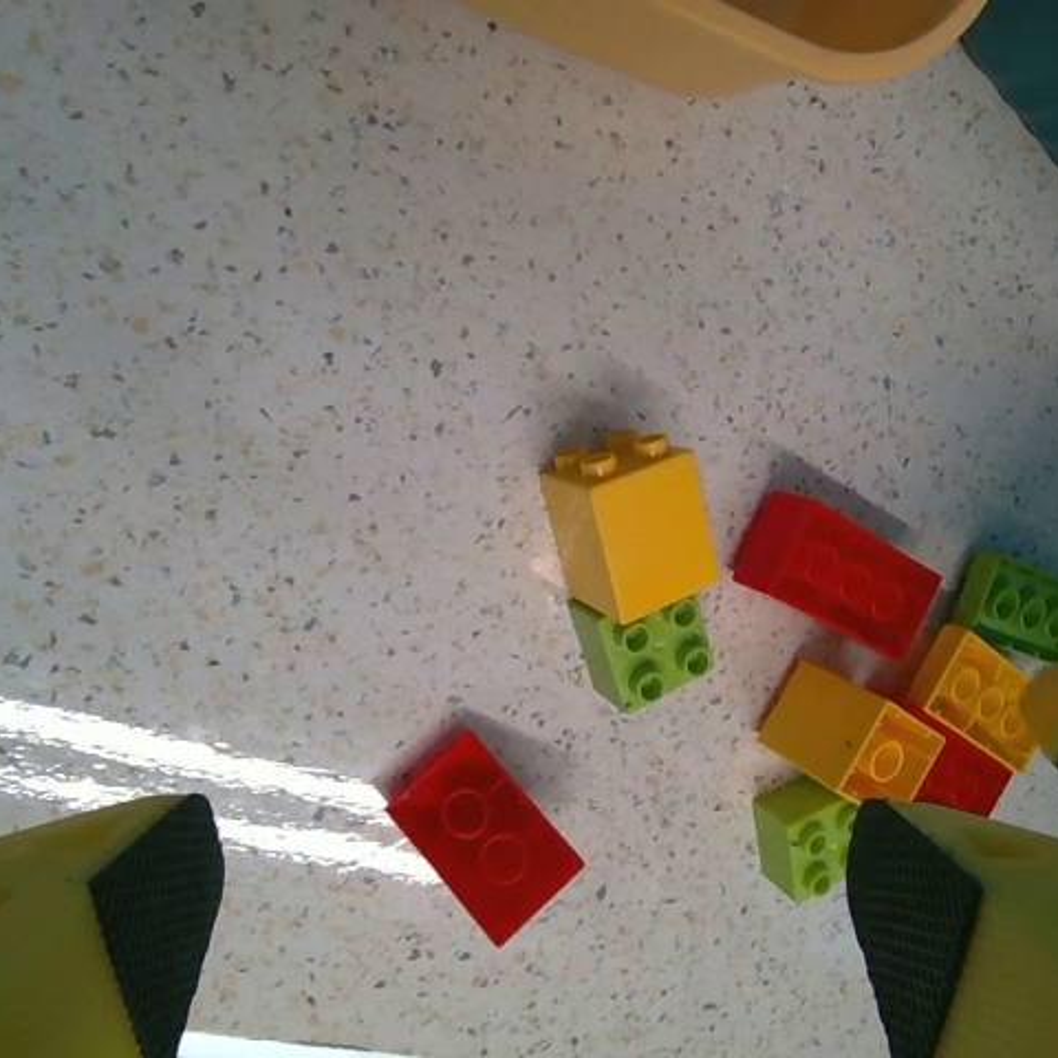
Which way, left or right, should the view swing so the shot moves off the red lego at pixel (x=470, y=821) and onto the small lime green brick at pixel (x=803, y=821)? Right
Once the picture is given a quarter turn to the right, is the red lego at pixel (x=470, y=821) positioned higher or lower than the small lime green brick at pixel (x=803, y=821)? Higher
